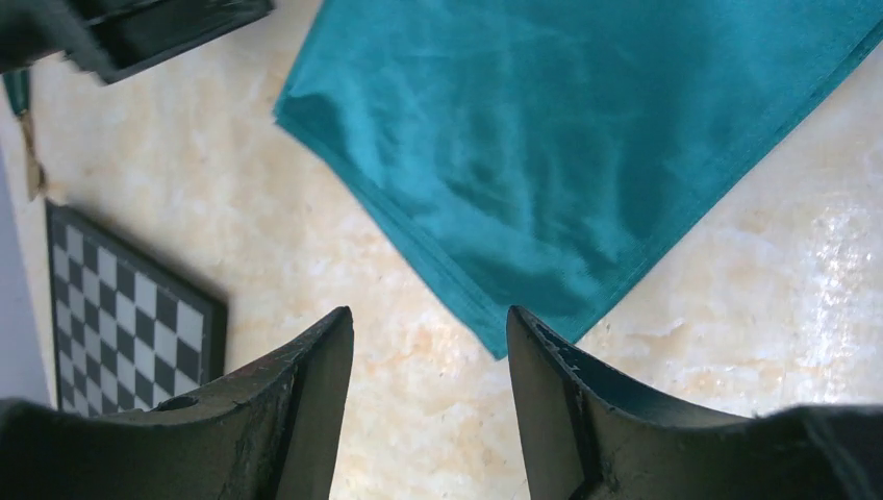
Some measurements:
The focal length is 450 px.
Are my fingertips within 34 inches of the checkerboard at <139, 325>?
Yes

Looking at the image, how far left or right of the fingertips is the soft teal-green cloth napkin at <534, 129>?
I'd say 2.0 inches to the right.

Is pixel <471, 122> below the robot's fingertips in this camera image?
No.

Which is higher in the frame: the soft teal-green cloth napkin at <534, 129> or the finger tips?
The soft teal-green cloth napkin at <534, 129> is higher in the frame.

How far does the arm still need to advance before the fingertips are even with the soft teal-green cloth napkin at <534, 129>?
That'd be 4.6 inches.

